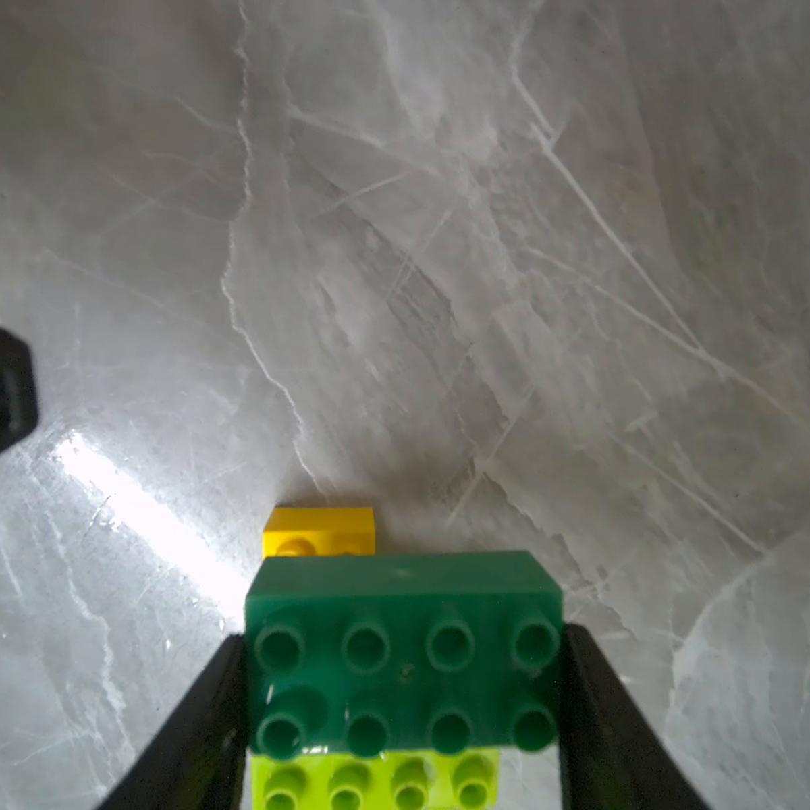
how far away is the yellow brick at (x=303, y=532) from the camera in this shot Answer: 12.8 centimetres
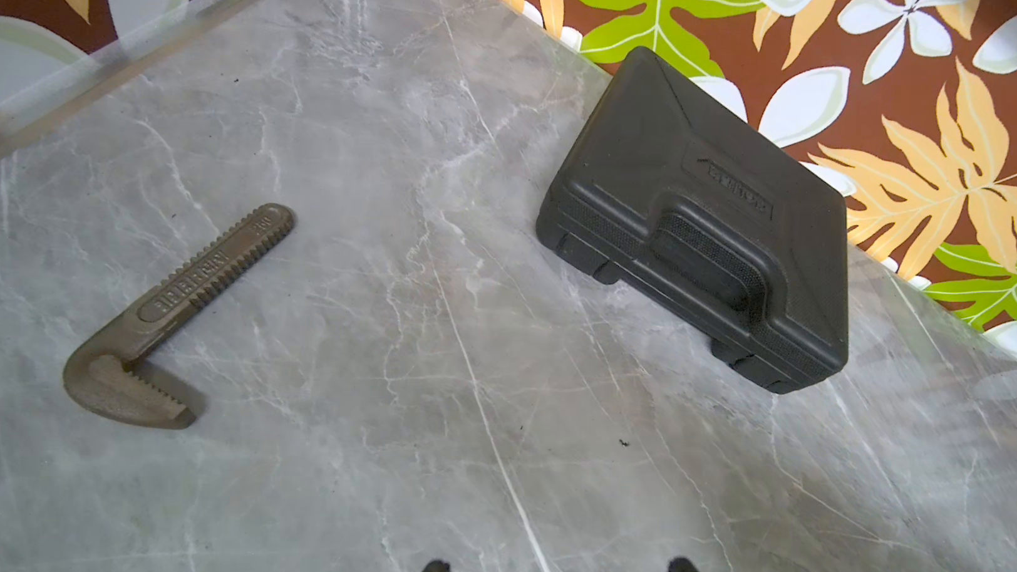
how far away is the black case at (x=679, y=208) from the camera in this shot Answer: 28.5 centimetres
